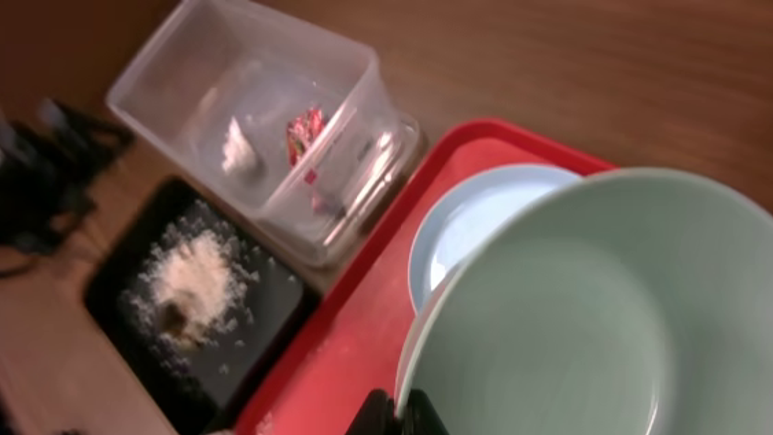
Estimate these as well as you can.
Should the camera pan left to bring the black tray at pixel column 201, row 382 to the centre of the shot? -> yes
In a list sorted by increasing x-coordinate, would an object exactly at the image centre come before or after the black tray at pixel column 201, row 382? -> after
